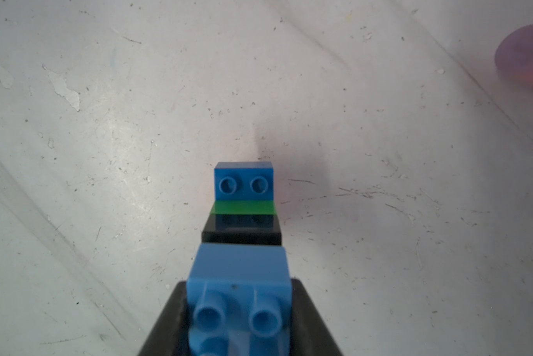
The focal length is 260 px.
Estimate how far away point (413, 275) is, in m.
0.20
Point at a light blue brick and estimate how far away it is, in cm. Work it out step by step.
Pixel: (238, 285)
Edges: (189, 314), (290, 314)
Apparent size = 290 − 189 = 101 px
True size ≈ 2.9 cm
Distance = focal length × true size ÷ apparent size = 260 × 2.9 ÷ 101 = 7.5 cm
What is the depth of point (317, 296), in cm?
20.5
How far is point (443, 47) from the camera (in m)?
0.18
